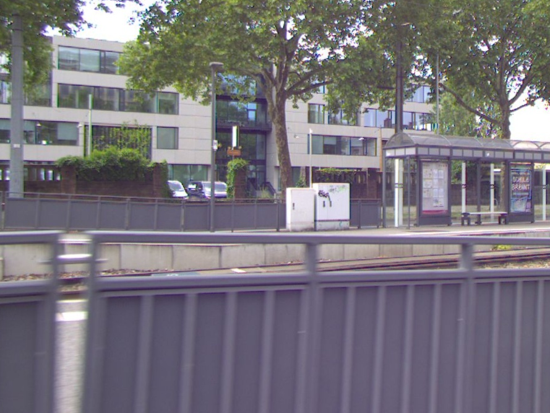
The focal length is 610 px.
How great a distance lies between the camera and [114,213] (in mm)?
16660

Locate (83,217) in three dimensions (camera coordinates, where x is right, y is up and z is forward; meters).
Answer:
(-4.81, -0.24, 16.32)

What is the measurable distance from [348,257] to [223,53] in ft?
54.6

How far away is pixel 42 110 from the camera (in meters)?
65.1

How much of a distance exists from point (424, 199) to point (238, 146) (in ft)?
63.3

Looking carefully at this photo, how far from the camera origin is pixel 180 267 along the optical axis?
12856mm

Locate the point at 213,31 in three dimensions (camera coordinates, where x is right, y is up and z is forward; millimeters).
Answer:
(-2273, 6297, 23035)

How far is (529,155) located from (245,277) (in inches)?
531

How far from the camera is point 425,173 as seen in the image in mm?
20526

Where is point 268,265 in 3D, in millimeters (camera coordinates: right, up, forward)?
(-87, -1103, 12190)

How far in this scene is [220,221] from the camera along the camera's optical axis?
17.8m

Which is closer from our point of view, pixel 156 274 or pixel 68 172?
pixel 156 274

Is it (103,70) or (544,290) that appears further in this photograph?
(103,70)

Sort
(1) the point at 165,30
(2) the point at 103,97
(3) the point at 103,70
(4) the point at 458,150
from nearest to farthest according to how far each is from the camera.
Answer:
1. (4) the point at 458,150
2. (1) the point at 165,30
3. (3) the point at 103,70
4. (2) the point at 103,97

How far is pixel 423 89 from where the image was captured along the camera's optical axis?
31692 millimetres

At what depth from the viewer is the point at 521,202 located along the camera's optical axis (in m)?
22.4

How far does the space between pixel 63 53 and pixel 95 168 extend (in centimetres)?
3650

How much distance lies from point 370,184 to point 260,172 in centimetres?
3919

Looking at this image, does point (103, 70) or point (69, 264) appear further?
point (103, 70)

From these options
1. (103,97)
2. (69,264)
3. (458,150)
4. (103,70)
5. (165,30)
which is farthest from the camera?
(103,97)

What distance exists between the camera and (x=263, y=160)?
256 ft

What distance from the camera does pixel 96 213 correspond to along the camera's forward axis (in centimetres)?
1645

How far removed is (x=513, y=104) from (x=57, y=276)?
29715mm
